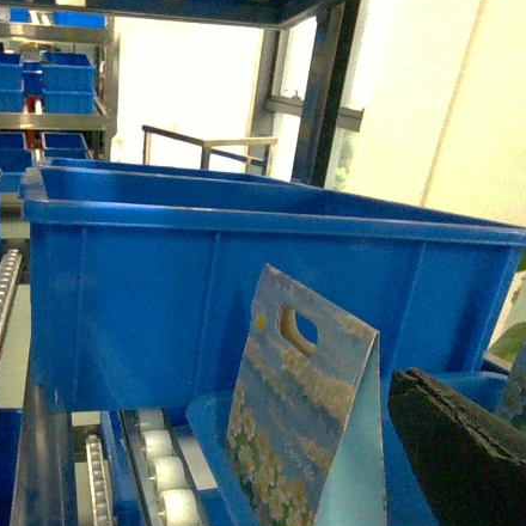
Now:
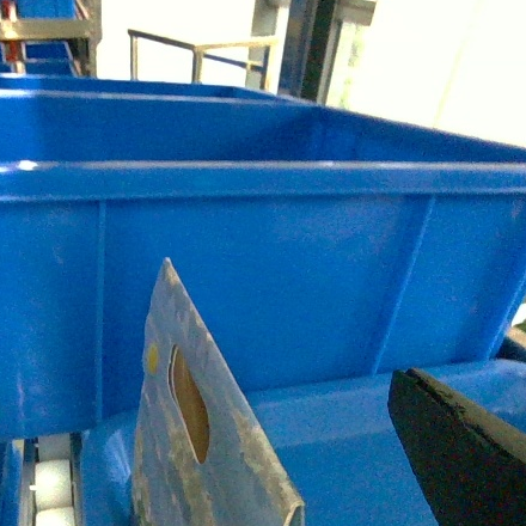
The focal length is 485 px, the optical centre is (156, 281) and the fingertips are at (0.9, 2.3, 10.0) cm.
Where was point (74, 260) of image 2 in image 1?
[195, 270]
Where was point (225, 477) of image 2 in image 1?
[331, 348]
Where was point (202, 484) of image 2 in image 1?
[313, 365]
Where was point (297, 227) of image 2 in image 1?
[334, 258]
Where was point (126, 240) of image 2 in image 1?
[227, 259]
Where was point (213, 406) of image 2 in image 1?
[319, 320]
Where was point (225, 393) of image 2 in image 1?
[327, 310]
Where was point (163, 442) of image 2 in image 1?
[275, 364]
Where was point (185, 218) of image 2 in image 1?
[265, 246]
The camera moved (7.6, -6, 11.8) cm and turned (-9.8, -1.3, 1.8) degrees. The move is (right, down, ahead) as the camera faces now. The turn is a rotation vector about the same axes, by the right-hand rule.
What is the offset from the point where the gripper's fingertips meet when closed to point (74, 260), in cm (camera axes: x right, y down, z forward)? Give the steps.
Match in image 1: (195, 270)
Lens distortion: small
Corrected for the turn = (195, 270) rotated by (9.8, 1.3, -1.8) degrees = (205, 184)
Disparity in x = 205 - 74 = 131 px
Pixels from centre = 205 - 156 = 49 px
Depth = (focal length * move right - pixels from centre * move ahead) / disparity = (485 * 7.6 - 49 * 11.8) / 131 = (3686 - 578.2) / 131 = 3107.8 / 131 = 23.7 cm
Right of the camera = (x - centre x) * depth / focal length = (74 - 156) * 23.7 / 485 = -4.0 cm
Down from the camera = (y - centre y) * depth / focal length = (260 - 281) * 23.7 / 485 = -1.0 cm
From the fingertips = (right, down, depth) - fingertips = (-4.0, -1.0, 23.7) - (0.9, 2.3, 10.0) = (-4.9, -3.3, 13.7) cm
Between the fingers? no
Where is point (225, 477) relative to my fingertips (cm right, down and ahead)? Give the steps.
Match in image 1: (331, 348)
Lens distortion: small
Corrected for the turn = (331, 348) rotated by (9.8, 1.3, -1.8) degrees = (343, 259)
Disparity in y = 259 - 477 = -218 px
Pixels from centre = 259 - 281 = -22 px
Depth = (focal length * move down - pixels from centre * move ahead) / disparity = (485 * (-6) - (-22) * 11.8) / (-218) = (-2910 - (-259.6)) / (-218) = -2650.4 / (-218) = 12.2 cm
Right of the camera = (x - centre x) * depth / focal length = (225 - 156) * 12.2 / 485 = 1.7 cm
Down from the camera = (y - centre y) * depth / focal length = (477 - 281) * 12.2 / 485 = 4.9 cm
From the fingertips = (right, down, depth) - fingertips = (1.7, 4.9, 12.2) - (0.9, 2.3, 10.0) = (0.8, 2.6, 2.2) cm
Between the fingers? no
